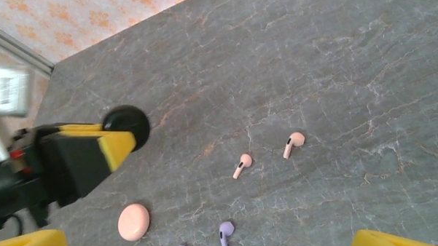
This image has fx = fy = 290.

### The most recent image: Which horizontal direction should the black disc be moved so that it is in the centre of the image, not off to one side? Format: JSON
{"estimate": "right"}

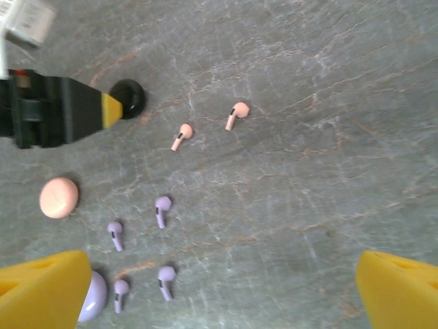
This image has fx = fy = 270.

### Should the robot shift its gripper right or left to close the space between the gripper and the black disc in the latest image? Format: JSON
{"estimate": "left"}

